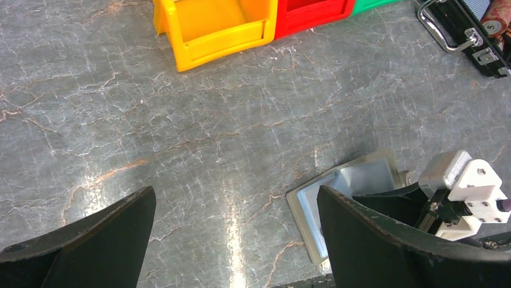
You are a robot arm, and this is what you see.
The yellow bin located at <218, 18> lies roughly 259 mm from the fingertips.
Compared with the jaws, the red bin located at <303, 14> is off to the right.
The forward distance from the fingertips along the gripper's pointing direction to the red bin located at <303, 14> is 255 mm.
